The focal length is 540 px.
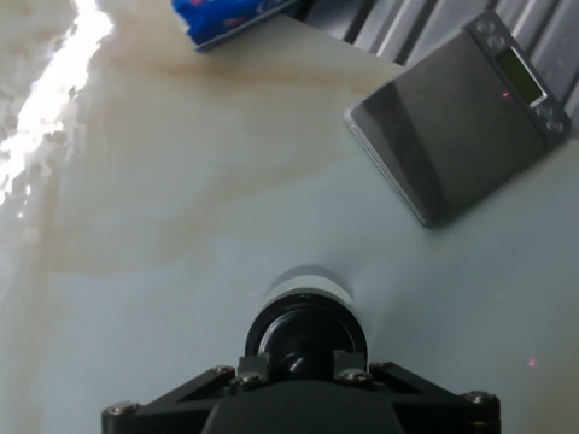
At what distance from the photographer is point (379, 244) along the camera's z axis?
39.4 cm

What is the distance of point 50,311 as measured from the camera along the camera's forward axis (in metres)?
0.407

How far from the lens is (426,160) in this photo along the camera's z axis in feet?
1.237

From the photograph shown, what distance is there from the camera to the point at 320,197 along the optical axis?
39.4 cm

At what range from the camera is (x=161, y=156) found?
0.399 meters

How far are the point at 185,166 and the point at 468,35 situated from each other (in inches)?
8.67

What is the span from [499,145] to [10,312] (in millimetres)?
371

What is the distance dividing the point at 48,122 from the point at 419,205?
27.2cm

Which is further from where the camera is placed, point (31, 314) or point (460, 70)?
point (31, 314)

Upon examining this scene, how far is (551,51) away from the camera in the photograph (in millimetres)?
384

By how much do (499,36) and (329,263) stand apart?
0.651ft

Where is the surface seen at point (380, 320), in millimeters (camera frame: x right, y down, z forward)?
(66, 75, 396)

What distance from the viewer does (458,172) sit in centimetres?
37.7

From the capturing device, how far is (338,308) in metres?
0.262

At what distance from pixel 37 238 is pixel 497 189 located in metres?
0.335

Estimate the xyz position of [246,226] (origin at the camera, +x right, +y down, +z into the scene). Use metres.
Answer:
(-0.031, 0.007, 0.398)

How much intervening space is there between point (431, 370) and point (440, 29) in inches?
9.71

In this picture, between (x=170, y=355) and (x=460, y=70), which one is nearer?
(x=460, y=70)

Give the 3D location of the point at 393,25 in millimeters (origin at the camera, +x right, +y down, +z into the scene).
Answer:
(75, -137, 389)

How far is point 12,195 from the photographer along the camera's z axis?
405 millimetres
